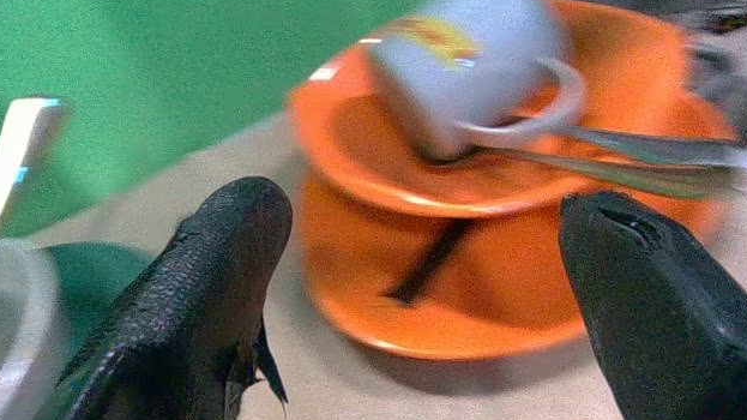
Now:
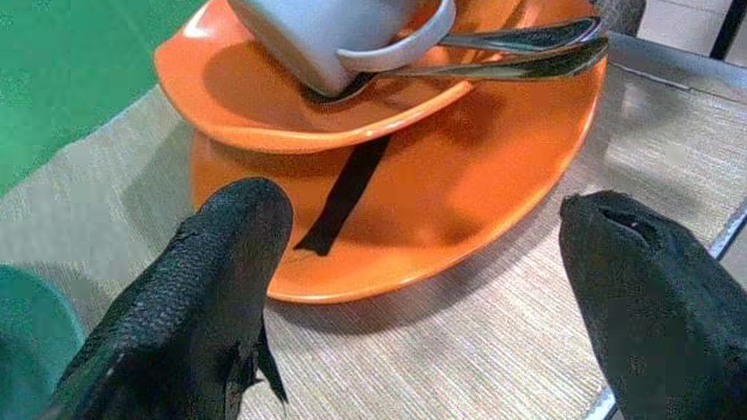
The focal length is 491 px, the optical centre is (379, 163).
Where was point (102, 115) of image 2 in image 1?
[227, 131]
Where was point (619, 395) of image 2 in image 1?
on the gripper
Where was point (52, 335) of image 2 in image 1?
hidden
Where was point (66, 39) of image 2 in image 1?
[215, 62]
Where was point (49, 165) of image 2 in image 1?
[175, 165]
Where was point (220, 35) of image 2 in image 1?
[350, 85]
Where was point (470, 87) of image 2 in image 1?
[582, 182]
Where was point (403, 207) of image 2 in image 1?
[491, 279]
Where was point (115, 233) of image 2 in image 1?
hidden
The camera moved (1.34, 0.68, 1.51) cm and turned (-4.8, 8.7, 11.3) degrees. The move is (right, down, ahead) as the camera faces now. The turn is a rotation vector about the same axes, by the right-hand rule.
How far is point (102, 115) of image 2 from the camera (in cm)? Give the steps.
Match in image 1: (227, 131)
Lens distortion: small
Corrected for the turn = (227, 131) rotated by (4.8, -8.7, -11.3) degrees = (132, 127)
Shift in x = 132 − 102 = 30 px
Pixels from centre = 132 − 379 = -247 px
Depth = (focal length × move right − pixels from centre × move ahead) / shift = (491 × 1.34 − (-247) × 1.51) / 30 = (657.94 − (-372.97)) / 30 = 1030.91 / 30 = 34.4 cm
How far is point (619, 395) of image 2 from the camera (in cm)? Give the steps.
Match in image 1: it moves with the camera, so can't triangulate
Depth by eye ≈ 7.9 cm
